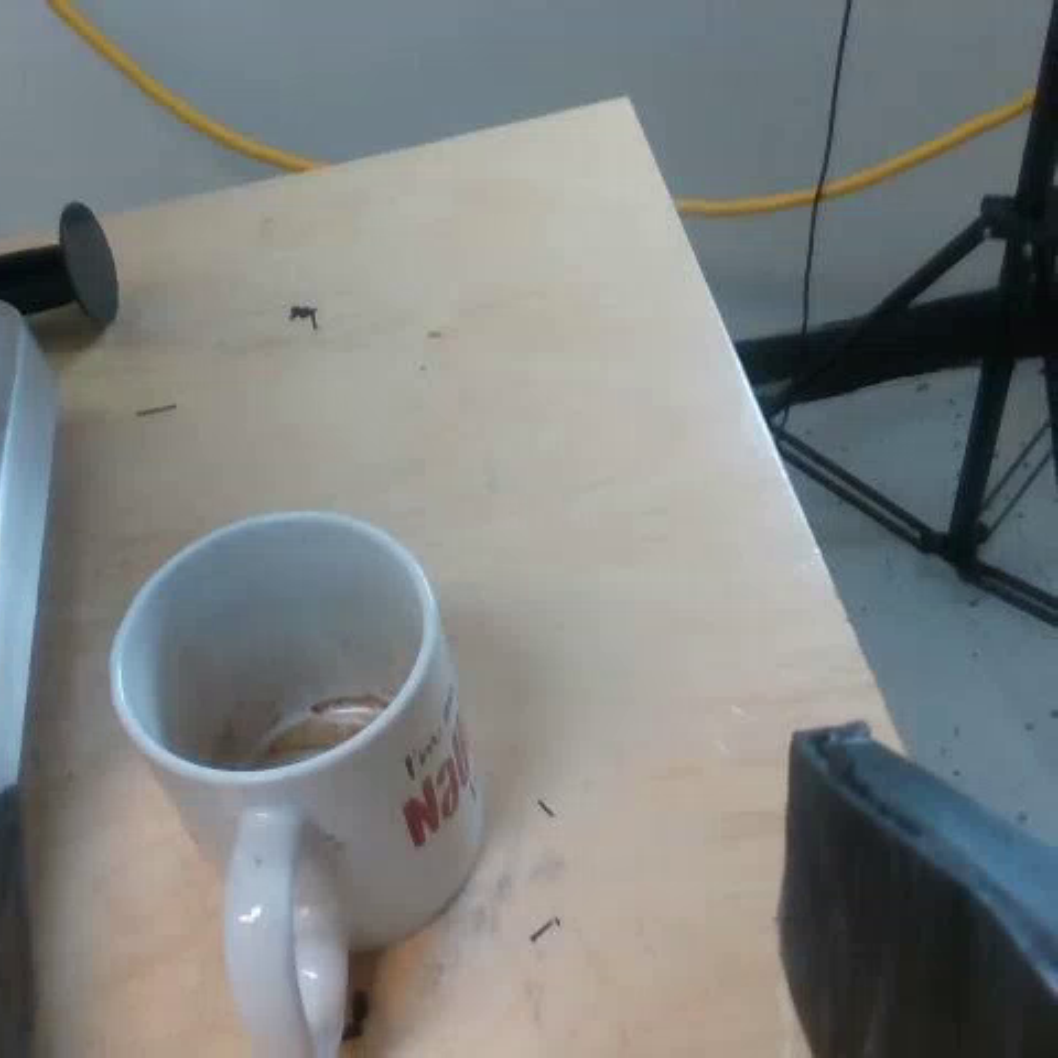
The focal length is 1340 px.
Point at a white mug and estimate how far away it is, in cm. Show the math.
Position in the image: (287, 622)
Edge pixels: (225, 530), (392, 940)
Span in the image = √((392 - 225)² + (940 - 530)²) = 443 px
Actual span ≈ 12.0 cm
Depth = focal length × actual span / span in the image = 1340 × 12.0 / 443 = 36.3 cm
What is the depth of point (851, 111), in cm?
113.5
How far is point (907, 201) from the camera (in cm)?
124.3
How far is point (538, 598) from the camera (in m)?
0.44
